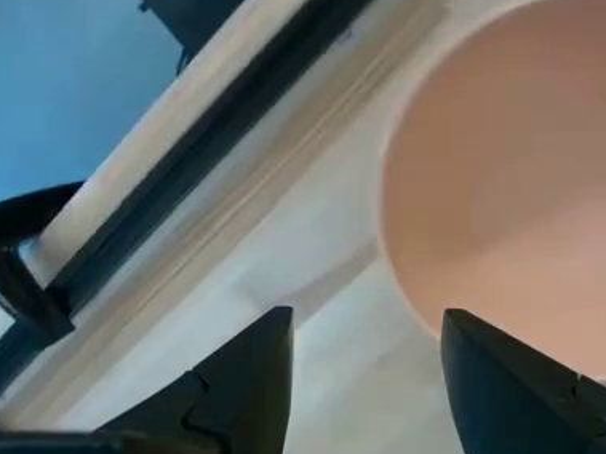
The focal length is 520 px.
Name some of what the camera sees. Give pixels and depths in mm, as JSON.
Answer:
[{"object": "bowl", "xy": [590, 192], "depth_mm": 238}]

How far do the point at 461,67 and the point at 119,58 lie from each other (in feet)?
3.590

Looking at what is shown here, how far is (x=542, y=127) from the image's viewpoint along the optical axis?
23.3 centimetres

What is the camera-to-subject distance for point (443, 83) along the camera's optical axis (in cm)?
19.1

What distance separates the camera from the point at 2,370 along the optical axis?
0.318 m

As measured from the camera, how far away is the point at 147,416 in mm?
64

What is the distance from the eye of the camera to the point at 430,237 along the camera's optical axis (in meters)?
0.218

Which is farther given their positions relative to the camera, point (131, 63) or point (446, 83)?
point (131, 63)

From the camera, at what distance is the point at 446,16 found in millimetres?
249

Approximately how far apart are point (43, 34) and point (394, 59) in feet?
3.692

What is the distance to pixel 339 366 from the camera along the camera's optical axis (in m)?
0.296

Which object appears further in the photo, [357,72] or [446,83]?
[357,72]

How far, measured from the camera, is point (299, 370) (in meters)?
0.301

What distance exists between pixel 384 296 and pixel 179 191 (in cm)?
12.4

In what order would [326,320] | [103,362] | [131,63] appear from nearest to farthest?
[326,320]
[103,362]
[131,63]

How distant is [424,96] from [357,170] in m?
0.084

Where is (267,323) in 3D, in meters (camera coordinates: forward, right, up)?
(0.096, -0.006, -0.018)

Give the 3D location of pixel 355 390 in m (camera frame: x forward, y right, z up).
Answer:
(0.298, 0.031, -0.096)
